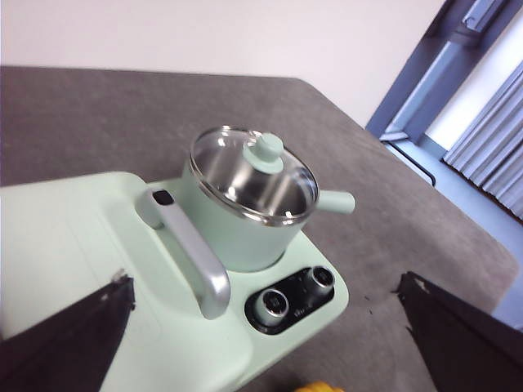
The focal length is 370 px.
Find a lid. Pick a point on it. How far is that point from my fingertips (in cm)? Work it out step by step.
Where the fingertips would meet: pixel (270, 285), depth ≈ 12.3 cm
Lid: pixel (243, 167), depth ≈ 39.9 cm
Forward = object depth - fingertip depth = 39.9 - 12.3 = 27.6 cm
Right of the fingertips ≈ -2.7 cm
Down from the fingertips ≈ -6.1 cm
Total distance = √(forward² + right² + down²) = √(27.6² + (-2.7)² + (-6.1)²) = 28.4 cm
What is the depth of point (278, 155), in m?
0.401
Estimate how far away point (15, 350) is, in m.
0.079
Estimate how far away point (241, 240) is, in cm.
38.4
